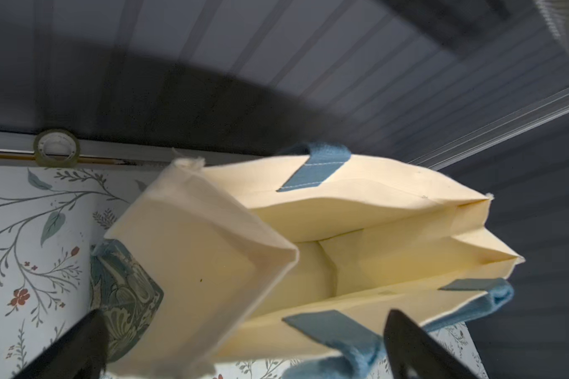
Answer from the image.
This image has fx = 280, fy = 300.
The gap from the gripper tips to the tape roll is around 31.2 centimetres.
